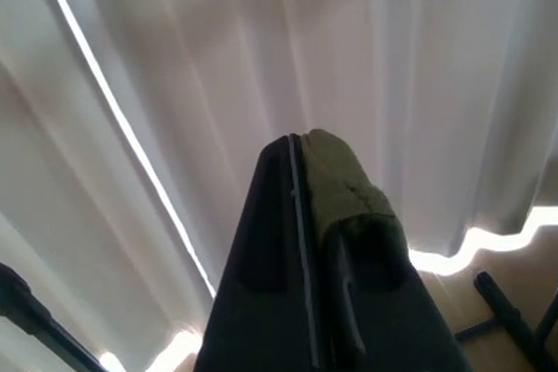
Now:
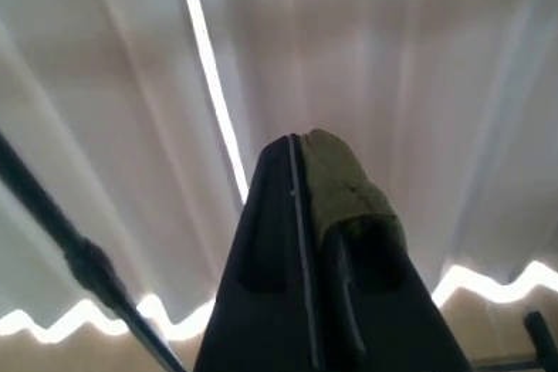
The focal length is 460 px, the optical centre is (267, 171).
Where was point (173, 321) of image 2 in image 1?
out of view
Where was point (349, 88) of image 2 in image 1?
[248, 83]
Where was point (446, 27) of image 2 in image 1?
[321, 8]
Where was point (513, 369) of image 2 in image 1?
[476, 334]
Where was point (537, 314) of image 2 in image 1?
[484, 274]
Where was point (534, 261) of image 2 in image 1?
[470, 228]
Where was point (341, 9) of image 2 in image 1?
[219, 5]
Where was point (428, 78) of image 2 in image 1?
[319, 61]
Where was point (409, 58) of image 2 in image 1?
[297, 45]
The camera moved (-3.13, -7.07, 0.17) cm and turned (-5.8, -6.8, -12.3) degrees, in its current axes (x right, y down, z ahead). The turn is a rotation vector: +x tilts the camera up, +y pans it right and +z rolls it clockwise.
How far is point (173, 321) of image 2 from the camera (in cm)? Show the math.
In image 1: out of view, so can't triangulate
Estimated depth ~ 113.5 cm
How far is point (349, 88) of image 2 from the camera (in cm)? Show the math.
In image 1: (248, 83)
Lens distortion: small
With the camera's turn undone = (248, 83) rotated by (5.8, 6.8, 12.3) degrees = (327, 37)
Shift in y = 37 - 88 = -51 px
Pixels from centre = 37 - 171 = -134 px
Depth = (focal length * move down - pixels from centre * move ahead) / shift = (460 * (-7.07) - (-134) * 0.17) / (-51) = (-3252.2 - (-22.78)) / (-51) = -3229.42 / (-51) = 63.3 cm
